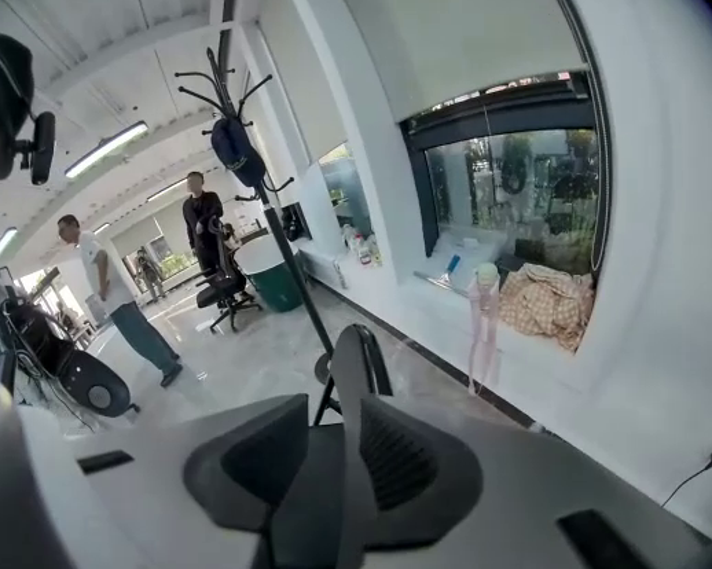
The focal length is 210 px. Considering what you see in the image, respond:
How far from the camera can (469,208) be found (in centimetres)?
92.7

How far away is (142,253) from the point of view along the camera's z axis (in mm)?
3288

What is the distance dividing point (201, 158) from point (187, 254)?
2.242m

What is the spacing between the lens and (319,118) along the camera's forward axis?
110.9 centimetres

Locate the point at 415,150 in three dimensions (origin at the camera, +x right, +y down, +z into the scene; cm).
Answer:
(29.9, -64.3, 90.9)

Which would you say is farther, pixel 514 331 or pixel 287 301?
pixel 287 301

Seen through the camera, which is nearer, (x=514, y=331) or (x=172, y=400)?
(x=514, y=331)

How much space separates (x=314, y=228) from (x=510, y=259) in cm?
147.7

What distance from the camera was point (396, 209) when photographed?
0.932 meters

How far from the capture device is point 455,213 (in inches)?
39.54

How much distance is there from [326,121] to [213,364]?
210.1 cm

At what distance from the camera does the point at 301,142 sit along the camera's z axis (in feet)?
4.657

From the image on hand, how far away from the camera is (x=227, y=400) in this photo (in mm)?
1148

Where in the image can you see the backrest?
[355, 374]

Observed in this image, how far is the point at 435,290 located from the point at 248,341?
1662mm

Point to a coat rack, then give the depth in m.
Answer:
(239, 139), 0.617 m

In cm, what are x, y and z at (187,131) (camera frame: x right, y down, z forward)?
(-269.9, -265.4, 236.7)

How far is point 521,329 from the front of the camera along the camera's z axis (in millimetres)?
588
